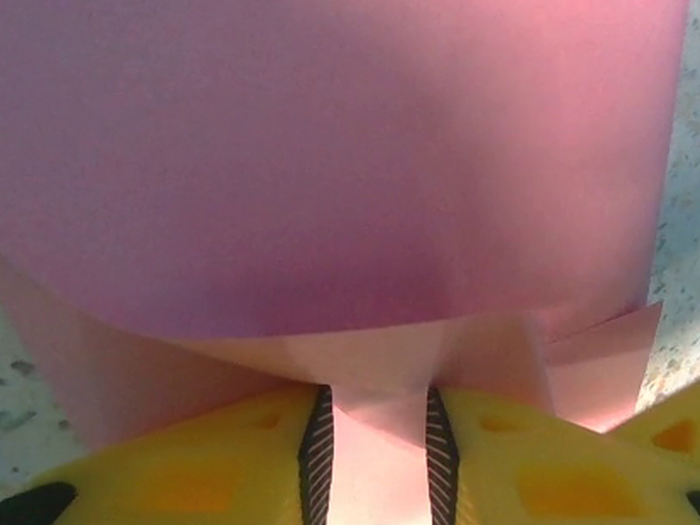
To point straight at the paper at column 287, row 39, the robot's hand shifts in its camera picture up.
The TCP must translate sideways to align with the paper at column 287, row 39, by 10 mm to the left.
